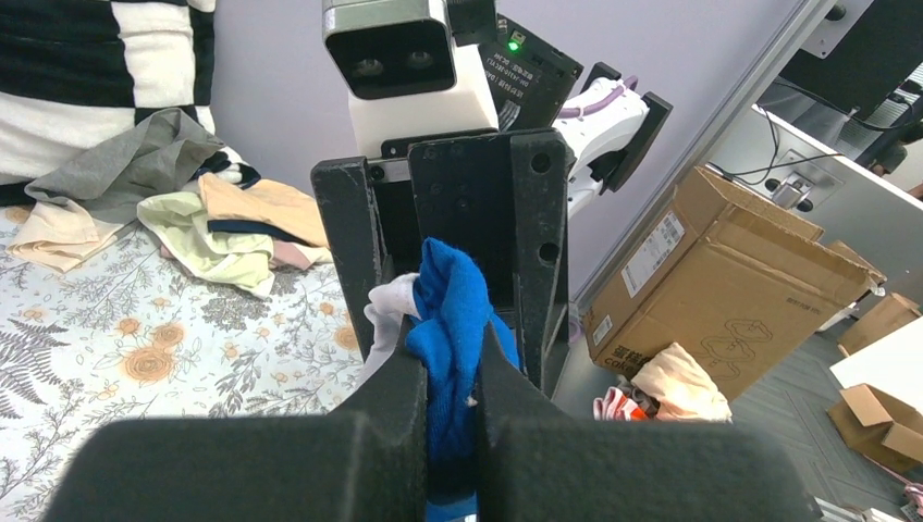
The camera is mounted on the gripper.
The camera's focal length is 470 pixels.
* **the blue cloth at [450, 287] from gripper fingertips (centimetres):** 4
